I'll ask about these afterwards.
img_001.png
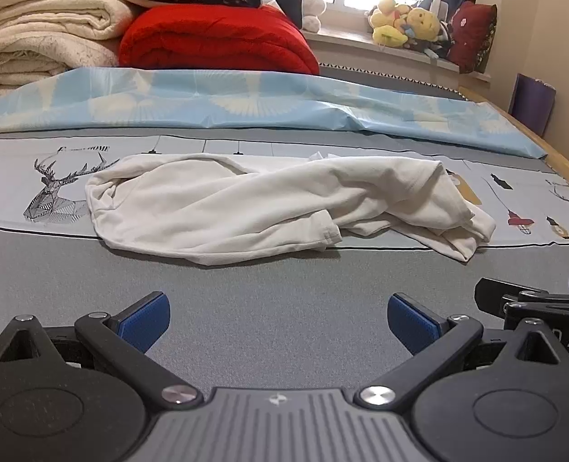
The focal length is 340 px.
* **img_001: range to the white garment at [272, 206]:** 43.8 centimetres
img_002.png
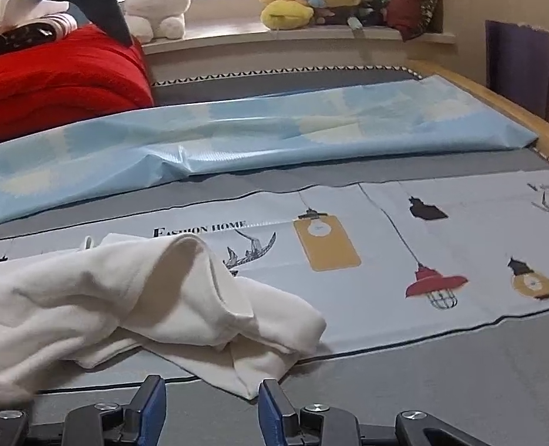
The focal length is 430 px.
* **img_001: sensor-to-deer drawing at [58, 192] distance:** 47.5 centimetres
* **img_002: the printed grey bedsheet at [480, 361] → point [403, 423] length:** 34.9 centimetres
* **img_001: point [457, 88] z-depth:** 142.6 centimetres
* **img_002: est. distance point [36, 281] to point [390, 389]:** 33.4 centimetres
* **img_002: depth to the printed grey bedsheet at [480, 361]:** 37.7 centimetres
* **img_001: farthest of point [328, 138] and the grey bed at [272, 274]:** Point [328, 138]
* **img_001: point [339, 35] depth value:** 134.5 centimetres
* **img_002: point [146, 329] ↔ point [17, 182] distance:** 52.6 centimetres
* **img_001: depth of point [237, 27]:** 77.7 centimetres
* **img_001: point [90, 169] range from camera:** 53.8 centimetres
